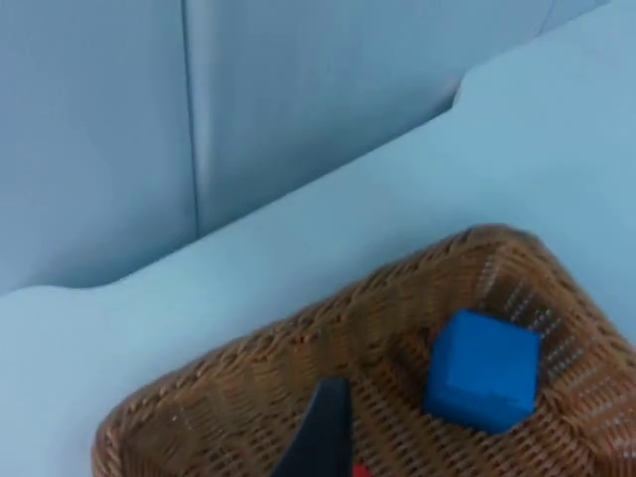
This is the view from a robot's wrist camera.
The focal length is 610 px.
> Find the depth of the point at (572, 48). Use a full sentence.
The point at (572, 48) is at a depth of 61.8 centimeters.
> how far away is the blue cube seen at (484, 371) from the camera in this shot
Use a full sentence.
The distance between the lens and the blue cube seen at (484, 371) is 34.1 centimeters.
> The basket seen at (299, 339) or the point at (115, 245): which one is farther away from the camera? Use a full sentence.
As for the basket seen at (299, 339) and the point at (115, 245), the farther away is the point at (115, 245).
